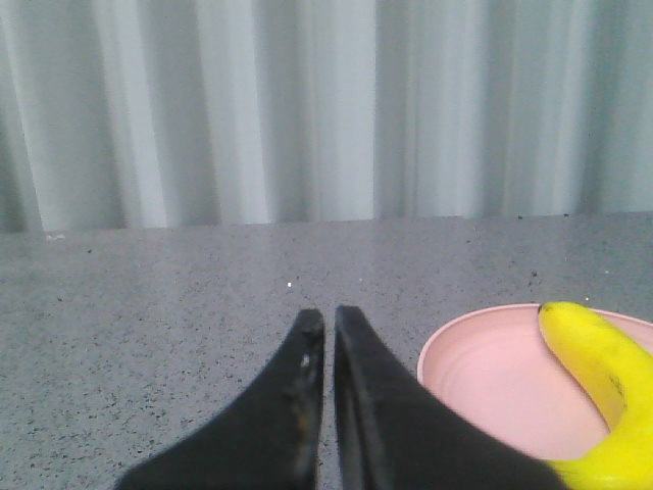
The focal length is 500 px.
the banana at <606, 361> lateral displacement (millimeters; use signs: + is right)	+172
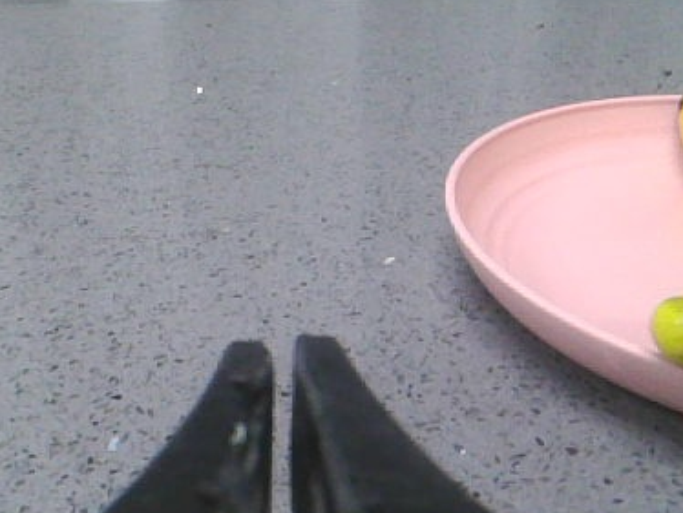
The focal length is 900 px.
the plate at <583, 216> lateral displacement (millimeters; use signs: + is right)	+115
